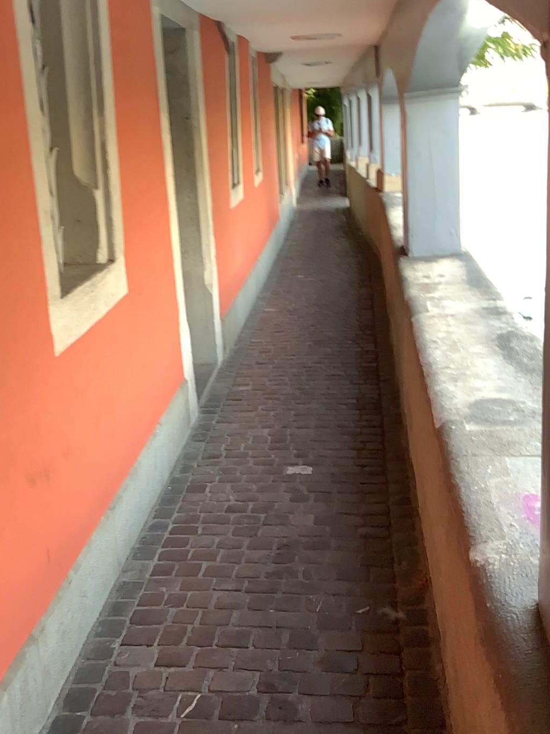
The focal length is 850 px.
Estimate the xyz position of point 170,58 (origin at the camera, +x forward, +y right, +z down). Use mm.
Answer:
(4309, -522, -1532)

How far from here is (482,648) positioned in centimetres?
139

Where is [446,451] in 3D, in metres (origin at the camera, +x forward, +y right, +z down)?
(2.16, 0.43, 0.21)

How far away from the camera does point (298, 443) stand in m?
3.84

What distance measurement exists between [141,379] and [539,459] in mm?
2149

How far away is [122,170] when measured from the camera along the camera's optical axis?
10.4 ft

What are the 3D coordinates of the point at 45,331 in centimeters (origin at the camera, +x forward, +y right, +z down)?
(230, -62, -10)

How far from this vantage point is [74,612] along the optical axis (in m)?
2.33

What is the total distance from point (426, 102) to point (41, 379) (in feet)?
10.4

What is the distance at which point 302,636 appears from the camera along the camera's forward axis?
2388mm

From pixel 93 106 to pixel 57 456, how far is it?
1308 mm

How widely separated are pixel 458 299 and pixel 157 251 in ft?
4.24

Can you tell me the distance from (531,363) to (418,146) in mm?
2315

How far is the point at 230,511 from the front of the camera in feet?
10.5

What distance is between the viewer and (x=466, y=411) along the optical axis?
234 centimetres

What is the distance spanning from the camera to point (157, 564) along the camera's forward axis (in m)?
2.84

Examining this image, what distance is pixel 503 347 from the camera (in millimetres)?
2915

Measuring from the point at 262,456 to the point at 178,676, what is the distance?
157 centimetres
